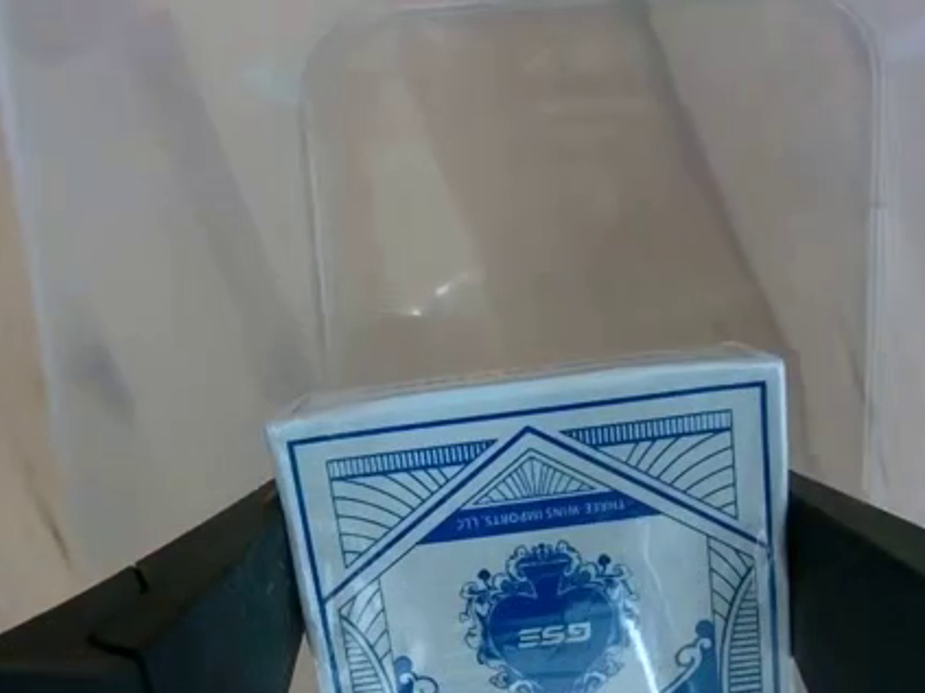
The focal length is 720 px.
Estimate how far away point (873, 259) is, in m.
0.15
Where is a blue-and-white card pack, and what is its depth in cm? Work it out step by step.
Position in the image: (536, 514)
Opposite edges: (300, 580), (781, 566)
Size in pixels = sqrt((781 - 300)^2 + (580 - 566)^2) = 481 px
Actual size: about 6.4 cm
Distance from the camera = focal length * actual size / size in pixels = 720 * 6.4 / 481 = 9.6 cm
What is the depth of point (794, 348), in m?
0.16
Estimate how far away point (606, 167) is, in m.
0.15
